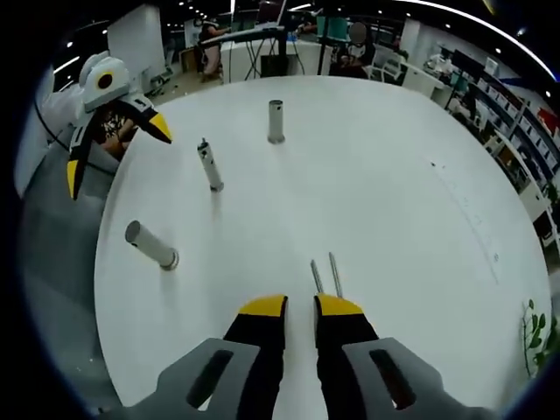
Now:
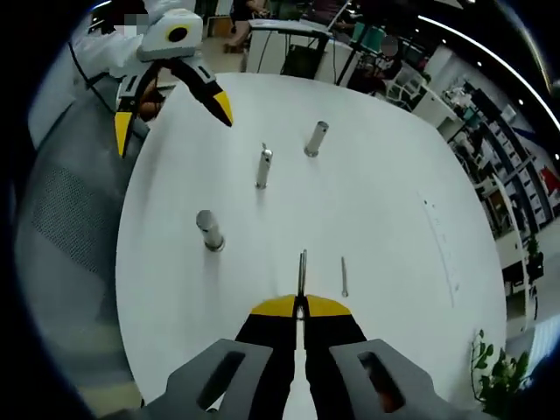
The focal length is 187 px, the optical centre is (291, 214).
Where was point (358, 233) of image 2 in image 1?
[349, 217]
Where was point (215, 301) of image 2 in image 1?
[174, 328]
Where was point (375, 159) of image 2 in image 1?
[358, 131]
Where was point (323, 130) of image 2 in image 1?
[277, 109]
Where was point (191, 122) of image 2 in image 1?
[154, 146]
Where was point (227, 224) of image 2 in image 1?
[182, 238]
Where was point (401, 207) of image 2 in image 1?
[403, 175]
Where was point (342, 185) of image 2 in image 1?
[319, 165]
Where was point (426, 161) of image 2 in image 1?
[421, 124]
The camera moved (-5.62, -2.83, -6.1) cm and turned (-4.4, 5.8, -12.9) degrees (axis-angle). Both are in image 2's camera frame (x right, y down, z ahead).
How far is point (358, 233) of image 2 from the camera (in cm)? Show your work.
Match in image 1: (349, 217)
Lens distortion: small
Without the rotation = (349, 217) rotated by (4.4, -5.8, 12.9) degrees = (328, 213)
Shift in x = 328 - 358 = -30 px
Pixels from centre = 328 - 291 = 37 px
Depth = (focal length × move right - pixels from centre × move ahead) / shift = (187 × (-5.62) - 37 × (-6.1)) / (-30) = (-1050.94 - (-225.7)) / (-30) = -825.24 / (-30) = 27.5 cm
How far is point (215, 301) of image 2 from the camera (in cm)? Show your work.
Match in image 1: (174, 328)
Lens distortion: too large to triangulate
Depth ≈ 17.9 cm
